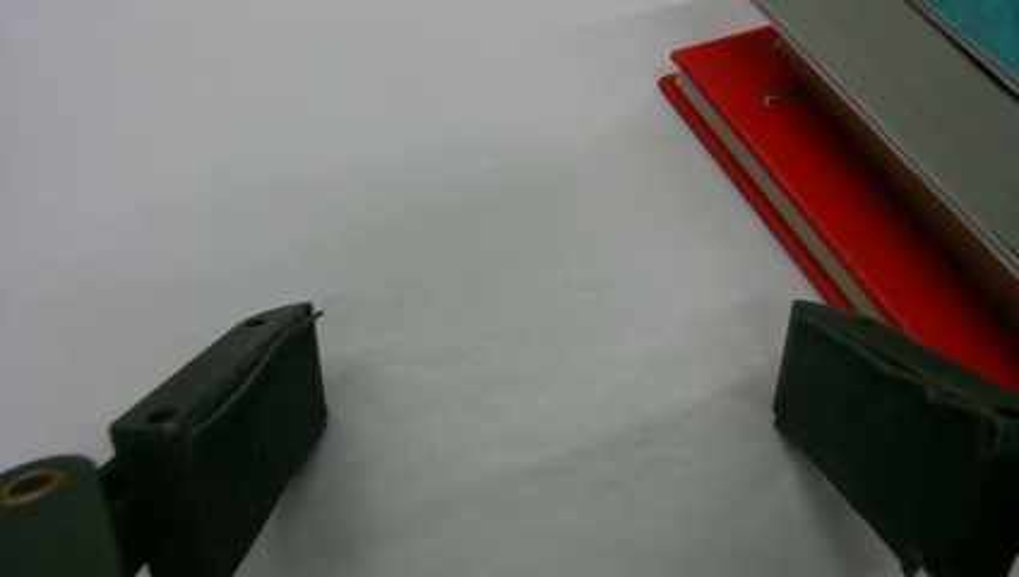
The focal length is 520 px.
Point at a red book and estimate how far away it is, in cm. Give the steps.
Location: (842, 205)
Endpoints: (796, 260), (886, 188)
Apparent span = √((886 - 796)² + (260 - 188)²) = 115 px
Physical span ≈ 2.4 cm
Depth = focal length × physical span / apparent span = 520 × 2.4 / 115 = 10.9 cm
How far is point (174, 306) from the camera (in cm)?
10.8
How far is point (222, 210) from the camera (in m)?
0.119
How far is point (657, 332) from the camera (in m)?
0.106
